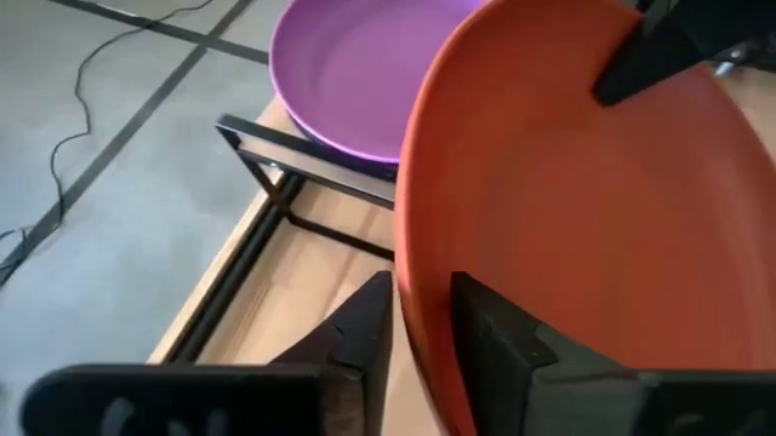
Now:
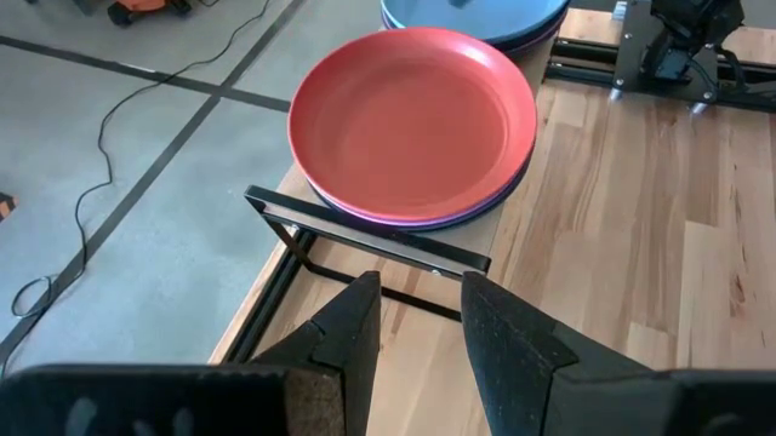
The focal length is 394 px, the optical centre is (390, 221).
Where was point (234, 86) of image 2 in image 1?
[222, 37]
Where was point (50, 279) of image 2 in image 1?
[24, 231]
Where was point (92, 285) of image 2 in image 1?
[70, 238]
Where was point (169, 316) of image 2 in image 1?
[150, 273]
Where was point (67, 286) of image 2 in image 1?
[42, 239]
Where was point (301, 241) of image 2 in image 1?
[284, 190]
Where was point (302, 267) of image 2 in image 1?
[284, 219]
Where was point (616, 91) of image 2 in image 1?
hidden
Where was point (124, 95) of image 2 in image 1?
[104, 39]
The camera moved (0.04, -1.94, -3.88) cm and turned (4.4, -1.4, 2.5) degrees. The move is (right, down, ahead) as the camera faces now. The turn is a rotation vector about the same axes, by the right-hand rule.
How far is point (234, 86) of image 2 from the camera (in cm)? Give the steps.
Match in image 1: (222, 37)
Lens distortion: small
With the camera's turn undone = (222, 37) rotated by (-4.4, 1.4, -2.5) degrees = (231, 81)
Parallax in y = 81 - 86 = -5 px, too small to triangulate
Estimated depth ≈ 204.5 cm
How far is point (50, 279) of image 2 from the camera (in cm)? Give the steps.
Match in image 1: (24, 231)
Lens distortion: small
With the camera's turn undone = (24, 231) rotated by (-4.4, 1.4, -2.5) degrees = (41, 276)
Parallax in x = 41 - 50 = -9 px, too small to triangulate
Estimated depth ≈ 154.7 cm
